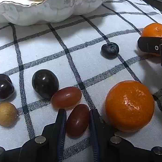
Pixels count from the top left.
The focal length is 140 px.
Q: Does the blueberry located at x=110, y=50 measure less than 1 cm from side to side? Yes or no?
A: No.
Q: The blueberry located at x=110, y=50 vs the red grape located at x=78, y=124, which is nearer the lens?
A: The red grape.
